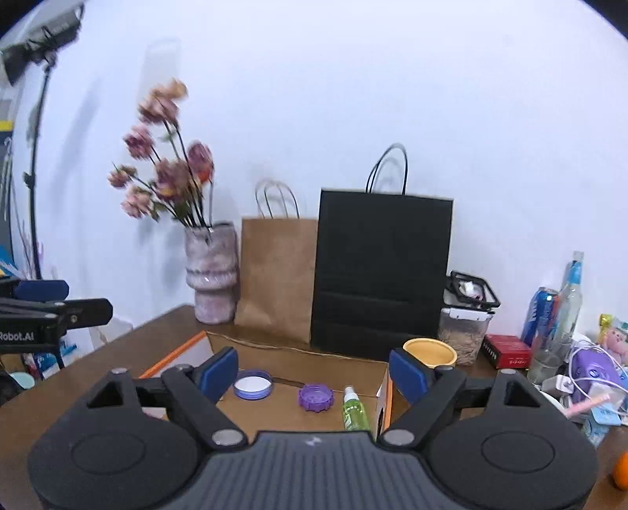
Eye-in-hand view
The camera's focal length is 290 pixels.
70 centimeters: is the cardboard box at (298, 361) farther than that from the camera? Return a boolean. false
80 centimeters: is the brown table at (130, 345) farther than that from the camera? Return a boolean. false
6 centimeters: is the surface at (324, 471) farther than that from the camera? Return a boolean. false
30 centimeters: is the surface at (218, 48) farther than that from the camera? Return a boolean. true
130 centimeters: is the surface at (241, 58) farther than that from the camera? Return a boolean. false
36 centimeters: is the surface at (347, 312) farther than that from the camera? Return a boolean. true
